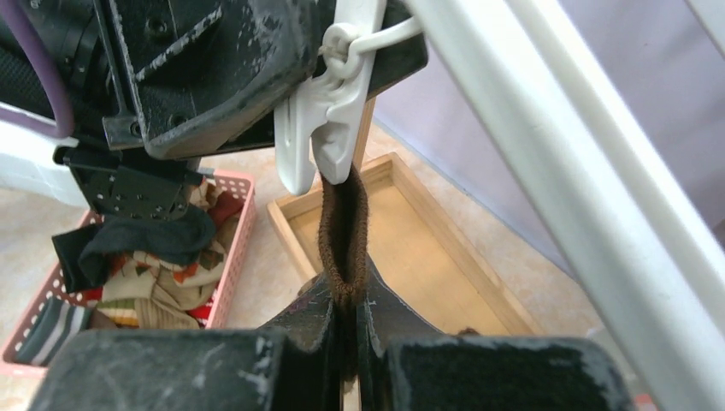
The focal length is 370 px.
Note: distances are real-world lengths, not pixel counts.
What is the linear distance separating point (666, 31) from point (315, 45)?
1.507ft

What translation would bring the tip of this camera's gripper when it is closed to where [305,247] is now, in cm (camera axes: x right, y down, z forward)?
(-8.5, 4.1, 42.8)

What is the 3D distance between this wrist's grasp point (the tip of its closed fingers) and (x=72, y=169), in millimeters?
192

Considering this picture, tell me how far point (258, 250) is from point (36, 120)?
0.379 meters

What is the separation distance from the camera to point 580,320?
0.556 meters

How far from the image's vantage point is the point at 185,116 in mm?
115

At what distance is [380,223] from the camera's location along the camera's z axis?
0.614 meters

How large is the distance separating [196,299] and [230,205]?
0.142 metres

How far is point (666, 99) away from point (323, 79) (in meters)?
0.465

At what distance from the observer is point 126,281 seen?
0.470 m

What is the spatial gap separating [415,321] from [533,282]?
57.6 centimetres

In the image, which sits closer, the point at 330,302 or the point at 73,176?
the point at 330,302

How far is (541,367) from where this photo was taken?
0.103ft

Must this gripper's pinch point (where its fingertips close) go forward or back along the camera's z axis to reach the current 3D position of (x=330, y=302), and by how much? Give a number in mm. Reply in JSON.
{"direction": "back", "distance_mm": 57}

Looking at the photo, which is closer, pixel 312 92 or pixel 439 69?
pixel 312 92

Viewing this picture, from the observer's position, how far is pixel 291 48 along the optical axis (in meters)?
0.064

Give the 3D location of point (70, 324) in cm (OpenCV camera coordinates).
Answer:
(-35.5, 14.1, 44.3)

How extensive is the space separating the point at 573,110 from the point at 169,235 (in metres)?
0.496

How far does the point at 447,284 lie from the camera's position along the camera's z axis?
0.563 metres

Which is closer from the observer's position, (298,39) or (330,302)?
(298,39)

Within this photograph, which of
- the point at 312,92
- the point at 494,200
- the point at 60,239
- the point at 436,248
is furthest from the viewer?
the point at 494,200

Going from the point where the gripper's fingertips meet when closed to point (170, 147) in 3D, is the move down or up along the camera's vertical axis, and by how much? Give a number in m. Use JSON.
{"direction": "up", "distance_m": 0.038}

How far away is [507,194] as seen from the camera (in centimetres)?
62.5

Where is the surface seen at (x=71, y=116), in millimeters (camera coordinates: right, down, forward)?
(-153, -48, 192)

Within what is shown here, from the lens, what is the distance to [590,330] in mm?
546

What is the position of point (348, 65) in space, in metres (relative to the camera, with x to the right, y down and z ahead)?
(-0.003, -0.032, 0.083)

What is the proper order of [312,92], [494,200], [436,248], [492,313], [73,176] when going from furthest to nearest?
[494,200] → [436,248] → [492,313] → [73,176] → [312,92]
